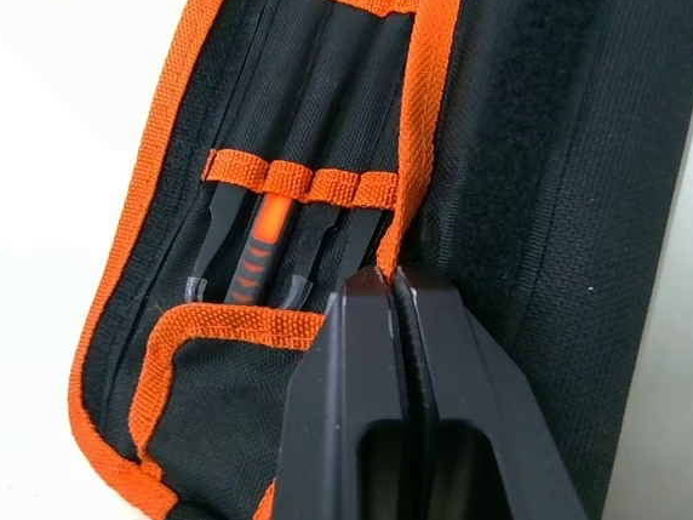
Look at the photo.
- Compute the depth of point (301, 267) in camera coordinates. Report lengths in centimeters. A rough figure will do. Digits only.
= 11
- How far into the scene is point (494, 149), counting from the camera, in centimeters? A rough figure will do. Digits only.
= 10
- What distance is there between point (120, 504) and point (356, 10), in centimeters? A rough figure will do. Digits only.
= 14
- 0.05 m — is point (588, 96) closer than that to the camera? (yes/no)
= no
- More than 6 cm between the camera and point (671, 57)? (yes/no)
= yes
